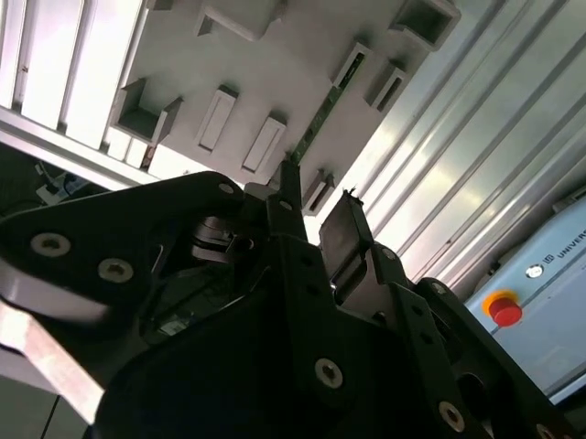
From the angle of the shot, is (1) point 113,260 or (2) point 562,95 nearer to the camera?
(1) point 113,260

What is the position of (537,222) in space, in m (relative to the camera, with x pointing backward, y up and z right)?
(-0.377, -0.005, 0.258)

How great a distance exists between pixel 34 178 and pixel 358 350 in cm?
149.9

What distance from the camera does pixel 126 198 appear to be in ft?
0.281

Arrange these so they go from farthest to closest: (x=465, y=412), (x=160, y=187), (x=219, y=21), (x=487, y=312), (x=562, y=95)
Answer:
(x=487, y=312) → (x=562, y=95) → (x=219, y=21) → (x=160, y=187) → (x=465, y=412)

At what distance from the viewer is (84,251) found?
0.224 feet

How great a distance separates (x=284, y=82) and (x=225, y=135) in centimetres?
7.0

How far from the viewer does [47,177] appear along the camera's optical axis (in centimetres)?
124.8

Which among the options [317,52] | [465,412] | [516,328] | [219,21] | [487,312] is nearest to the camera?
[465,412]

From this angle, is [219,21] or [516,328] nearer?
[219,21]

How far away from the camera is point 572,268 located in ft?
1.190

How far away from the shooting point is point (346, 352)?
7.0 centimetres

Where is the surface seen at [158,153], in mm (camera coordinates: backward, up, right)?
(-343, 61, -126)

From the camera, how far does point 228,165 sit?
33.9cm

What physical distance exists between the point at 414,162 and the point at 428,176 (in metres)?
0.022

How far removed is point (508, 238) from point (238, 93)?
12.50 inches

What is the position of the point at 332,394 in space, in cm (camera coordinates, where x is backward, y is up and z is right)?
(-6.0, -3.0, 0.7)

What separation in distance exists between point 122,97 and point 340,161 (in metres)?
0.189

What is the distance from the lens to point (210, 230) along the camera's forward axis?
10.2cm

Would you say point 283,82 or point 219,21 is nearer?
point 219,21

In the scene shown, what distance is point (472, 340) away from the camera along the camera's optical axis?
101mm

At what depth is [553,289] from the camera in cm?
37.8

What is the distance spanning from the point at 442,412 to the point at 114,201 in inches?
3.18
